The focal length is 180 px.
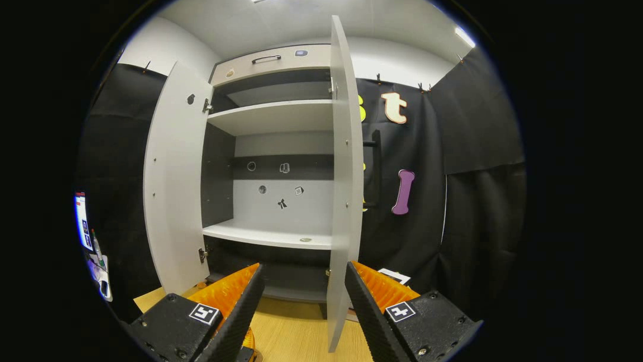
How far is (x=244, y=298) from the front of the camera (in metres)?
0.08

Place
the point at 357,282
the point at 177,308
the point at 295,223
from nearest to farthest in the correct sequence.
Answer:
1. the point at 177,308
2. the point at 357,282
3. the point at 295,223

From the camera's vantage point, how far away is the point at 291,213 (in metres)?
0.77

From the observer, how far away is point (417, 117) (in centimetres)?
94.1

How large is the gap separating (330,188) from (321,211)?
0.12 meters

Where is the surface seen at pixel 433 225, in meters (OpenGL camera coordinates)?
(0.711, -0.275, -0.908)

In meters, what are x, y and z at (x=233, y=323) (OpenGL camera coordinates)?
(-0.043, -0.080, -0.052)

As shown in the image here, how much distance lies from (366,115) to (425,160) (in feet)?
1.48

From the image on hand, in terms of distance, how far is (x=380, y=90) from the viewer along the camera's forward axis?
3.145 ft

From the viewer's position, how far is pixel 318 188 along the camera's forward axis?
76.1 centimetres

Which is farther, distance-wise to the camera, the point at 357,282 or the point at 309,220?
the point at 309,220

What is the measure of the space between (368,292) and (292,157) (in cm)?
72.0

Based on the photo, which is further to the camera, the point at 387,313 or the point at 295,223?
the point at 295,223

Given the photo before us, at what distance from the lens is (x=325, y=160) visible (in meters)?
0.76

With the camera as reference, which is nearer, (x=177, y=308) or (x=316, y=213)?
(x=177, y=308)

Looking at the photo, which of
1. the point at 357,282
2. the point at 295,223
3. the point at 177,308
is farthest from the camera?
the point at 295,223

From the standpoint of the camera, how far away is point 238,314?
63mm

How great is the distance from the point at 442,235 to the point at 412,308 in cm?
115.0

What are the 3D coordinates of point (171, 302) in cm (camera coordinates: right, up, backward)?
(-8.0, -7.1, -4.4)

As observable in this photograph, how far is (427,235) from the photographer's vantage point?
0.91 m

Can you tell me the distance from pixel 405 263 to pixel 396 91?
4.098 ft

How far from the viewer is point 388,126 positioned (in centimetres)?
95.0

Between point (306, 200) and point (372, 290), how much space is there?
26.66 inches
